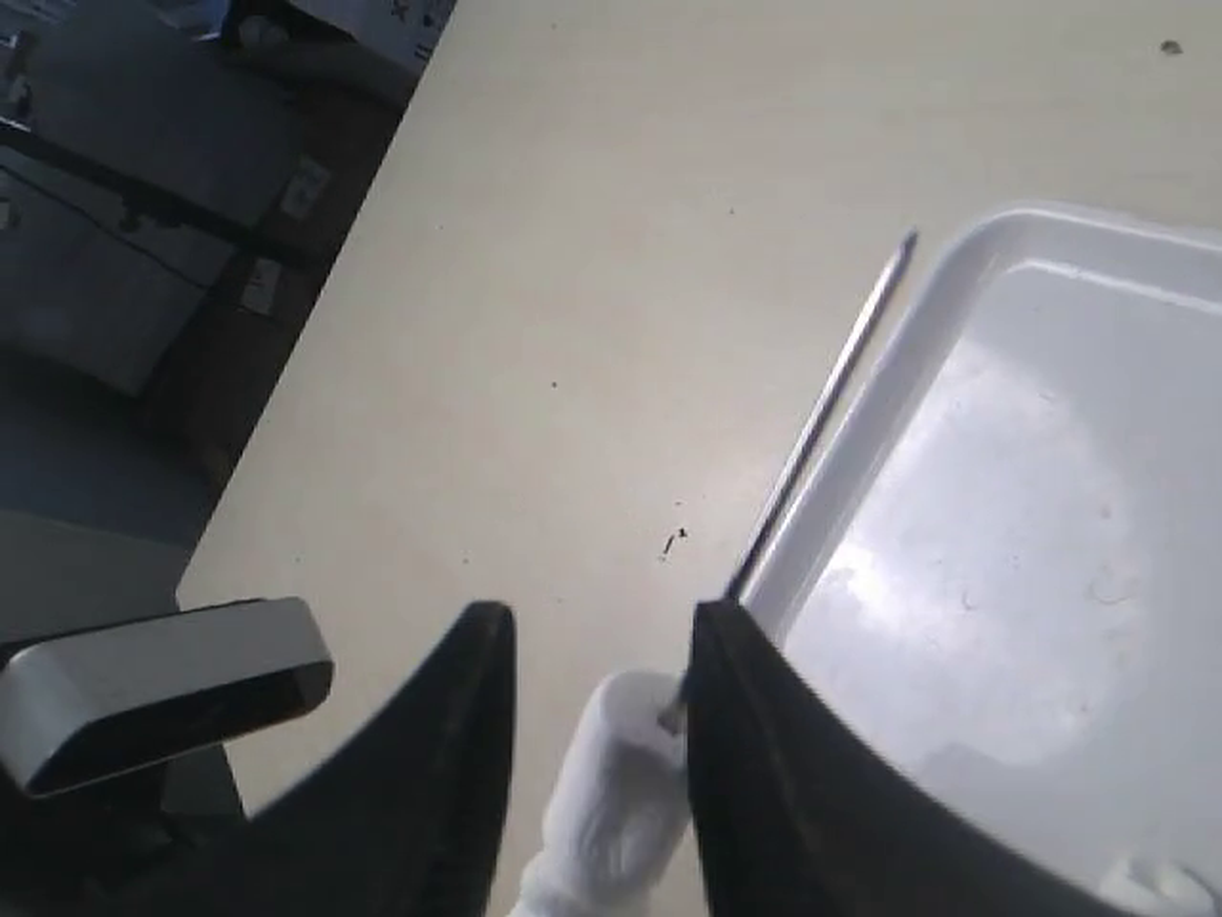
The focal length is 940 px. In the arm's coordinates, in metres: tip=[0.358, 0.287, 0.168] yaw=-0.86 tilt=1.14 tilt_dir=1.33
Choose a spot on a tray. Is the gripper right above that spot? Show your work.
Tray: at (986, 581)
Spot straight below the gripper: (1187, 783)
Gap right in the image ≈ -0.040 m
Gap up in the image ≈ 0.057 m
Image right, in the arm's axes = (cos(yaw), sin(yaw)) = (cos(-0.86), sin(-0.86)) = (0.652, -0.758)
Image up, in the arm's axes = (-sin(yaw), cos(yaw)) = (0.758, 0.652)
Move = gap right · image right + gap up · image up = -0.040 · (0.652, -0.758) + 0.057 · (0.758, 0.652) = (0.017, 0.067) m
Goal = tip + move = (0.358, 0.287) + (0.017, 0.067) = (0.375, 0.354) m
Distance to move = √(0.017² + 0.067²) = 0.069 m
Lined up (within 0.02 m)? 0.069 ≥ 0.02, so no
